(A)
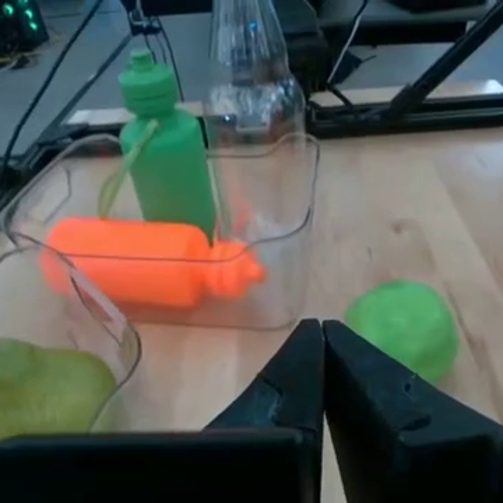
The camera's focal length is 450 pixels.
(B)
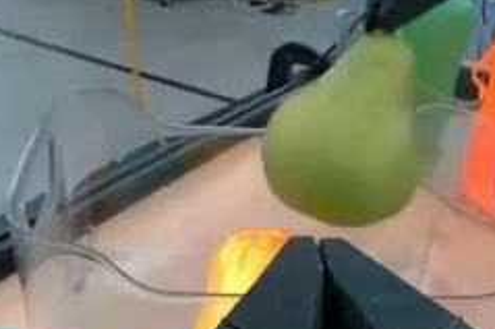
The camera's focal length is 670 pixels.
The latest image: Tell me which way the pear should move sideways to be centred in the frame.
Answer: left
